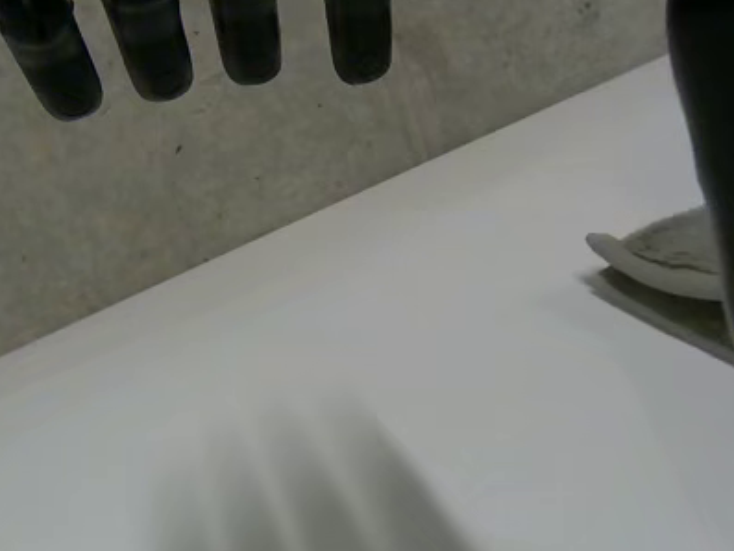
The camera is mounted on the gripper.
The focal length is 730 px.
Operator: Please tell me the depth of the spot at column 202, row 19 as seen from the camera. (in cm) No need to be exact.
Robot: 64 cm.
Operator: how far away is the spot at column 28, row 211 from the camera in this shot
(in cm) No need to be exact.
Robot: 63 cm.
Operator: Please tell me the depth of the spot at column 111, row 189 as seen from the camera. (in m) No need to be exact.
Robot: 0.65 m.
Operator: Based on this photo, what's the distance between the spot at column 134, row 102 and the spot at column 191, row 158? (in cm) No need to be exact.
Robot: 7 cm.
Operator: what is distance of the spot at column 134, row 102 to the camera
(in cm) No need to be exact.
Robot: 64 cm.
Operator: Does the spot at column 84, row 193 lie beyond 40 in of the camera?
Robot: No.
